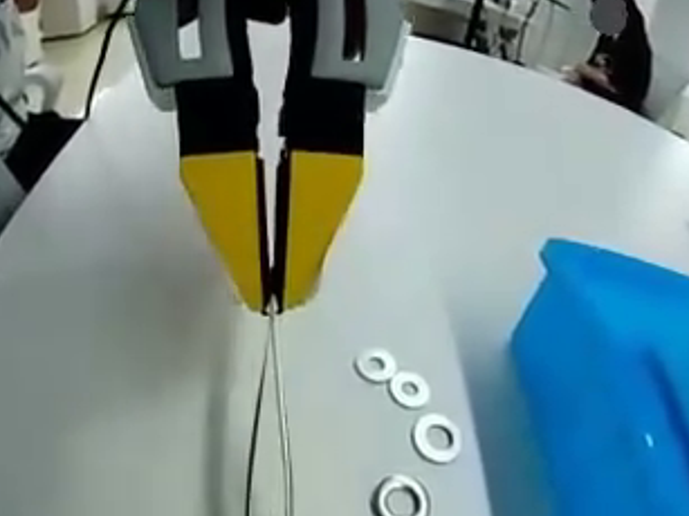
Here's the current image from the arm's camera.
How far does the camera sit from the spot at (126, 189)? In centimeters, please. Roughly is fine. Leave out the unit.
25
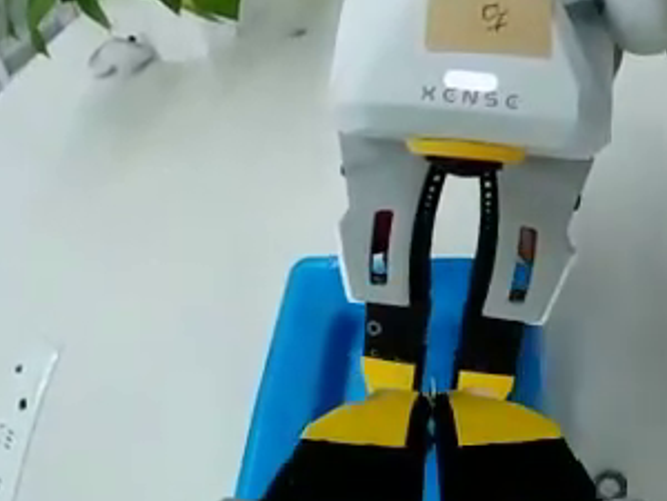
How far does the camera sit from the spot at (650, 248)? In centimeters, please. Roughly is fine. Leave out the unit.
25
